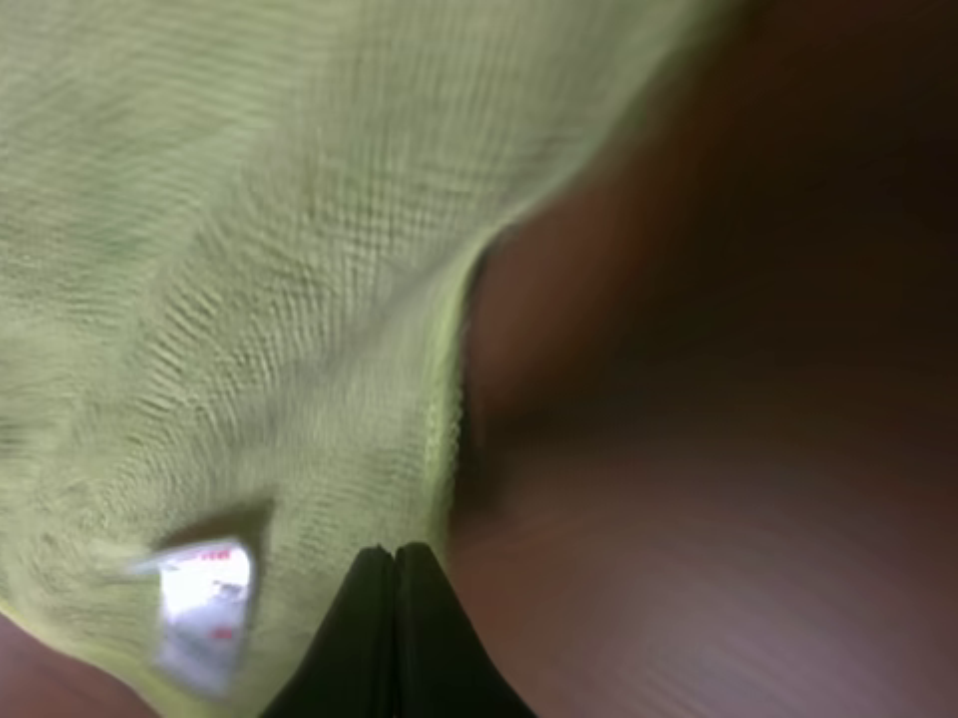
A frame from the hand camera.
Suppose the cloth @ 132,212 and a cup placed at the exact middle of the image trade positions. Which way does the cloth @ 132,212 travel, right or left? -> right
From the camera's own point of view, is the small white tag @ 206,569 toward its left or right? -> left
